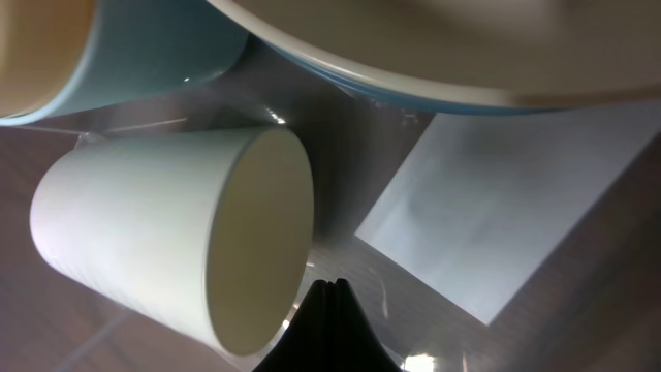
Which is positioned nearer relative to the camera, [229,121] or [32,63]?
[32,63]

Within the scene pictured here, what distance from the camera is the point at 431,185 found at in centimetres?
14.6

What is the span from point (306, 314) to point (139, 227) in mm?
56

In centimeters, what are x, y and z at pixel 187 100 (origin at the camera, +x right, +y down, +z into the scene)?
(-6.9, -4.2, 16.5)

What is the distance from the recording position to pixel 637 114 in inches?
4.96

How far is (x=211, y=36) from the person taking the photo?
113mm

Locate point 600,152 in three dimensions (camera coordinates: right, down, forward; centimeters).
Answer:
(10.8, -1.3, 13.1)

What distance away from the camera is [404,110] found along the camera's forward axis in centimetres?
14.4

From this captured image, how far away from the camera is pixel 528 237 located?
14.1 cm

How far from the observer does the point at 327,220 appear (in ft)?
0.523

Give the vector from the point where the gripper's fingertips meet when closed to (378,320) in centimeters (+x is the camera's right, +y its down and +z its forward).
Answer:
(2.5, 3.1, 6.8)

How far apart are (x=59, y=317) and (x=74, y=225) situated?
15.0 cm

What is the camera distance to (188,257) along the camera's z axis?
0.291ft

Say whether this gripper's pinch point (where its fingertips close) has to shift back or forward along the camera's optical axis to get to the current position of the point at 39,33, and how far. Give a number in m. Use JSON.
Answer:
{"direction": "back", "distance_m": 0.034}

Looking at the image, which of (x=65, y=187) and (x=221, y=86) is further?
(x=221, y=86)

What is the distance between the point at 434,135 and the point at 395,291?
7.4cm

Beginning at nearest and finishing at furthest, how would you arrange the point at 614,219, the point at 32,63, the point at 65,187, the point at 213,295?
the point at 32,63 → the point at 213,295 → the point at 65,187 → the point at 614,219

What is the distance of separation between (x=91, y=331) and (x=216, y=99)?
0.544 feet

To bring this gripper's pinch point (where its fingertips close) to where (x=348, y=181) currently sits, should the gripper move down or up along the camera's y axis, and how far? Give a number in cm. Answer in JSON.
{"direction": "up", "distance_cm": 3.6}

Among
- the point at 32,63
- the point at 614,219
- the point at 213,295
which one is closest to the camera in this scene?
the point at 32,63

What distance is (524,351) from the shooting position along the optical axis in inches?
5.91

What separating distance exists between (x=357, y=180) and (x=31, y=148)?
189 millimetres

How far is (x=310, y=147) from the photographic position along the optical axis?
155 mm

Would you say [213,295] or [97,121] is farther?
[97,121]

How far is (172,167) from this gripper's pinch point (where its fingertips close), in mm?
61

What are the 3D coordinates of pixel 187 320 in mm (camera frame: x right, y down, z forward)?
(-39, 38, 94)
